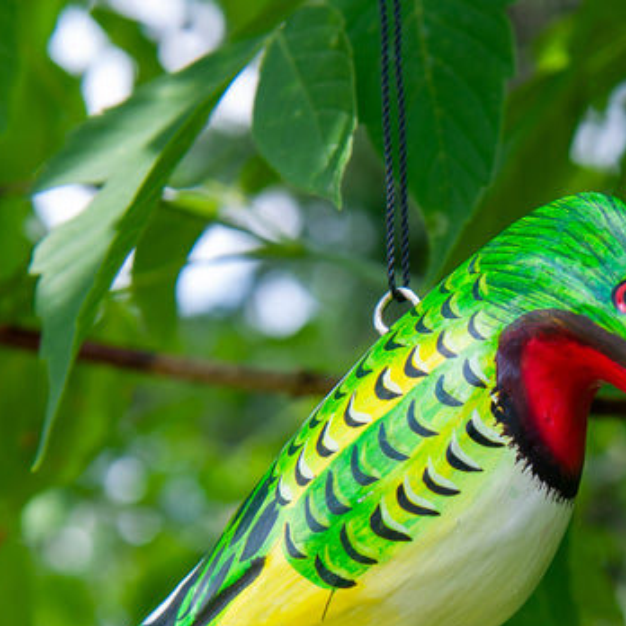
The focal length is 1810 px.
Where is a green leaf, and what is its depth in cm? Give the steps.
Position in the image: (121, 198)
Opposite edges: (38, 461), (236, 44)
Apparent span = sqrt((236 - 38)^2 + (461 - 44)^2) = 462 px
Physical span ≈ 9.4 cm
Distance = focal length * physical span / apparent span = 1810 * 9.4 / 462 = 36.8 cm
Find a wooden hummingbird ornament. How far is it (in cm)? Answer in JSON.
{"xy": [411, 511], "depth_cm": 30.7}
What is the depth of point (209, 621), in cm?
32.0
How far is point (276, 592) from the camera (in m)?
0.31
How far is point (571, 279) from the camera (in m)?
0.32
